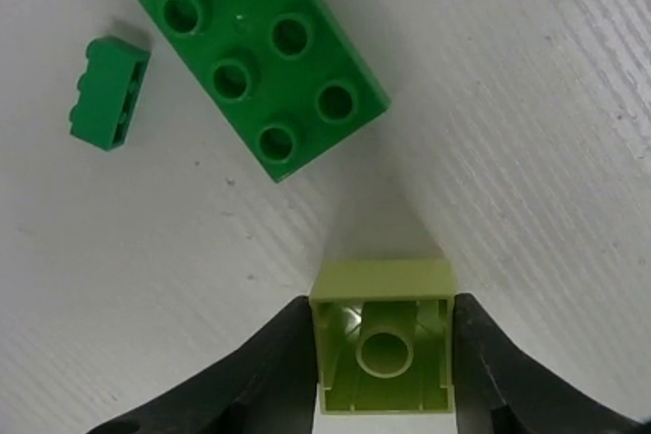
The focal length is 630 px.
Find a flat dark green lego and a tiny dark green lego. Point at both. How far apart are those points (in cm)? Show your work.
Flat dark green lego: at (238, 11), depth ≈ 12.8 cm
Tiny dark green lego: at (108, 92), depth ≈ 13.9 cm
Offset in the image plane ≈ 3.5 cm
Depth offset = 13.9 − 12.8 = 1.1 cm
Straight-line distance = √(offset in the image plane² + depth offset²) = √(3.5² + 1.1²) = 3.7 cm
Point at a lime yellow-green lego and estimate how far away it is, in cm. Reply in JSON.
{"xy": [384, 336], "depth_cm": 14.3}
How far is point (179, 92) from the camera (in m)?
0.14
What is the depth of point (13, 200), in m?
0.16
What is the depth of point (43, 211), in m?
0.16
